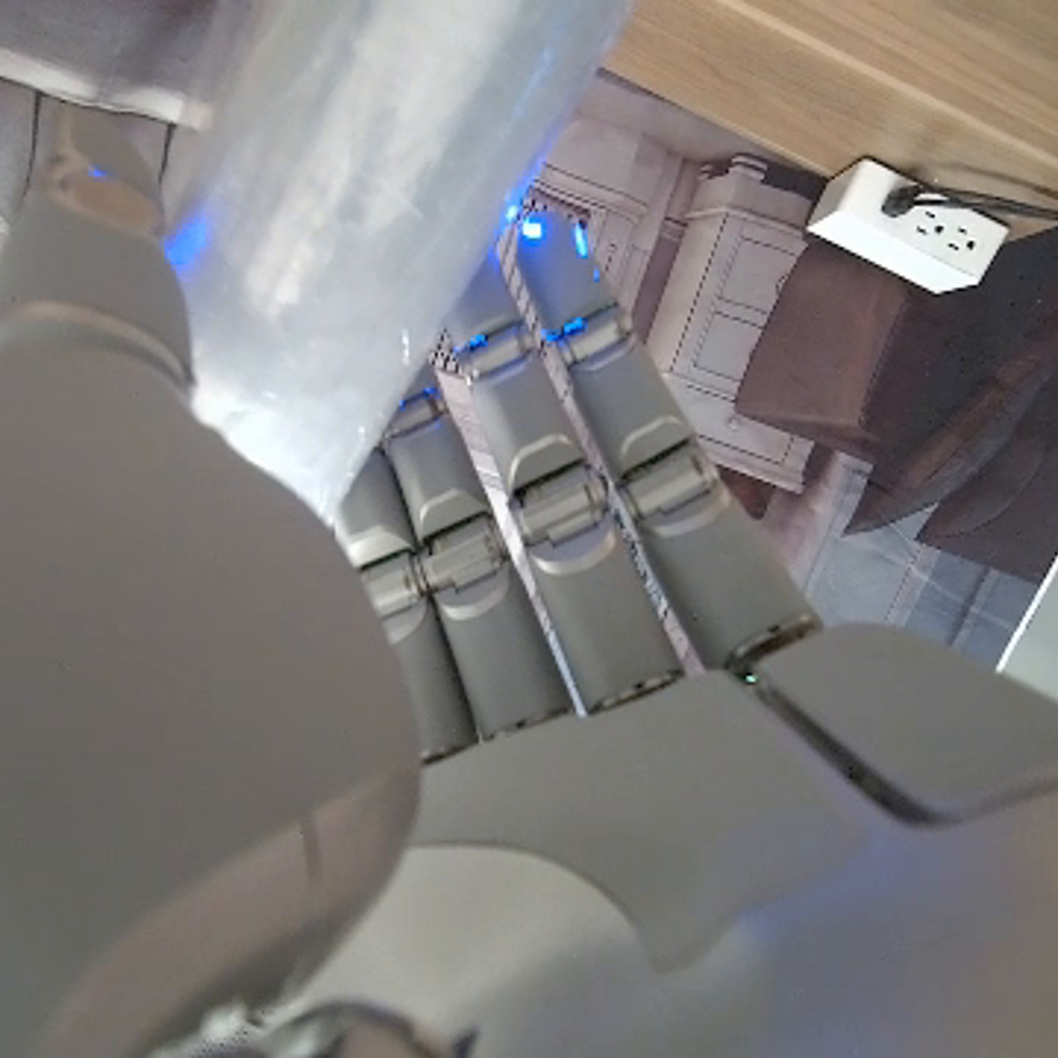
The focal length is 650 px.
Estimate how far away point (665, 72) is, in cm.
59.5
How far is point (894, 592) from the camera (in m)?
0.719
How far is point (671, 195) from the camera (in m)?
0.665
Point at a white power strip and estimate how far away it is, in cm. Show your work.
Pixel: (933, 245)
Edge pixels: (826, 190), (985, 266)
Size in pixels = sqrt((985 - 826)^2 + (266 - 190)^2) = 176 px
Real size: about 14.9 cm
Distance from the camera = focal length * real size / size in pixels = 650 * 14.9 / 176 = 55.0 cm
